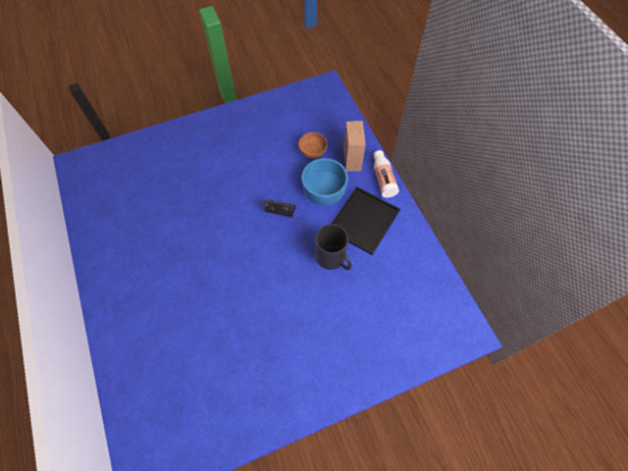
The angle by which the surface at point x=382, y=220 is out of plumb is 89 deg.
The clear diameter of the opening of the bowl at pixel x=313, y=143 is 8.3 cm.
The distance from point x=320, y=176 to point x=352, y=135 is 16.3 cm.
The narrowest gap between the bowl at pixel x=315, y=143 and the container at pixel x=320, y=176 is 3.3 cm.
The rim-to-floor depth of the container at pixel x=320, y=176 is 5.6 cm.
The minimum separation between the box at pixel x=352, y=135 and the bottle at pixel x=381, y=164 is 3.6 cm.
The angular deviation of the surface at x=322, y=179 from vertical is 90 deg.
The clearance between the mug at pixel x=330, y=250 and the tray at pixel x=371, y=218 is 1.9 cm.
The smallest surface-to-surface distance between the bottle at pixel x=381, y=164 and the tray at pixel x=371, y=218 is 0.9 cm.
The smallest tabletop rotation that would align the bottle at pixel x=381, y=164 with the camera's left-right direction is 79 deg.
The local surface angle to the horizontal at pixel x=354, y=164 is 90 deg.
